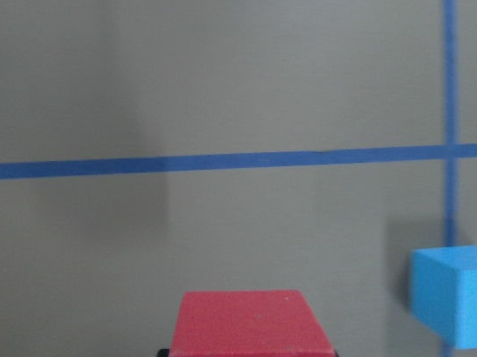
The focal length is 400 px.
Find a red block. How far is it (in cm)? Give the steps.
Pixel: (269, 322)
Endpoints: (176, 323), (318, 323)
Size in pixels = 318 - 176 = 142 px
Physical size ~ 5.0 cm
Distance = focal length * physical size / size in pixels = 400 * 5.0 / 142 = 14.1 cm
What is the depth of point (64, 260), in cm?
25.4
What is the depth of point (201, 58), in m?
0.261
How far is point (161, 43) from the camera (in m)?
0.258
